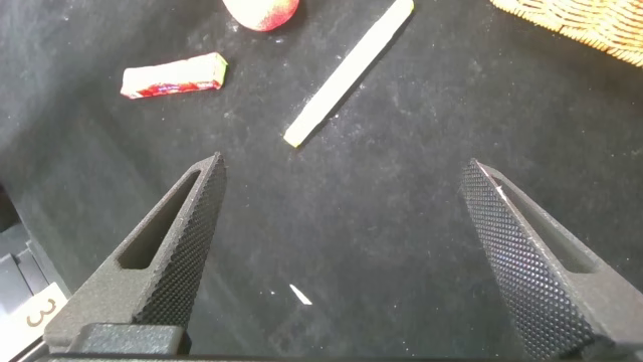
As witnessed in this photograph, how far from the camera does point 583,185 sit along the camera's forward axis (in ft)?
0.688

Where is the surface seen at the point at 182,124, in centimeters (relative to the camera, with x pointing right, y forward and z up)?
(-14.2, 33.7, 6.2)

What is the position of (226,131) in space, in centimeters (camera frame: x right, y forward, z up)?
(-9.0, 31.6, 5.2)

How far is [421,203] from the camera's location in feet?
0.794

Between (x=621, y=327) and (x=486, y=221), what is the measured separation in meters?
0.048

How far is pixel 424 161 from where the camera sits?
24.7 cm

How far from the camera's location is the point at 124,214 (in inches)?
13.45

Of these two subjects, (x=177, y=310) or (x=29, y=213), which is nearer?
(x=177, y=310)

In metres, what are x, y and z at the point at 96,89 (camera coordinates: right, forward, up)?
(-0.271, 0.394, 0.115)

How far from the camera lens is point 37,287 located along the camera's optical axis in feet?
1.358

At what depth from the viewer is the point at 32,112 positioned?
43.0cm

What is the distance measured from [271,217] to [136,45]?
0.281m

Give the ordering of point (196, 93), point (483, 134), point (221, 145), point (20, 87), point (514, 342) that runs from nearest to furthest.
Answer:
point (514, 342), point (483, 134), point (221, 145), point (196, 93), point (20, 87)

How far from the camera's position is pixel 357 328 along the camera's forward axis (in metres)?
0.241

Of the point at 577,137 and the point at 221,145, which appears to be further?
the point at 221,145

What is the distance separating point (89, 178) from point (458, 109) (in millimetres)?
392

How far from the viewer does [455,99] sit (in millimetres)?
248

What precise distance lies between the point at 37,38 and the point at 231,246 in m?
0.444

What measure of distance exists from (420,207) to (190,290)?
7.42 inches

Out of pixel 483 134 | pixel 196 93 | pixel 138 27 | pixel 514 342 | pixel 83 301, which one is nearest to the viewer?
pixel 83 301

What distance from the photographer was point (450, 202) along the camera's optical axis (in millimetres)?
235

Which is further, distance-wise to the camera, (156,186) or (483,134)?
(156,186)

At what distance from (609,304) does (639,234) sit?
7.03 inches
